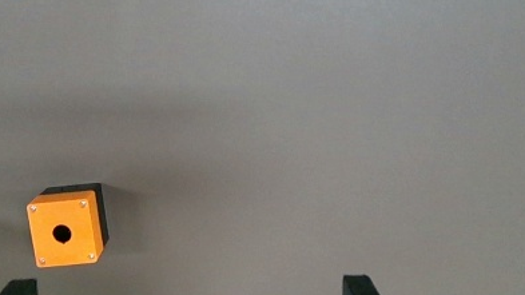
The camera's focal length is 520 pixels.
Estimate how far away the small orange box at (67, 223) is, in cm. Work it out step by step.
Physical span: about 9.0 cm
Edges: (64, 187), (71, 264)
Span in the image = sqrt((71 - 64)^2 + (264 - 187)^2) = 77 px
Distance = focal length * physical span / span in the image = 520 * 9.0 / 77 = 60.8 cm
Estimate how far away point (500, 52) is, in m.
0.620
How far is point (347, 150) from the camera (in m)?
0.640
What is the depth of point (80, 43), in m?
0.624
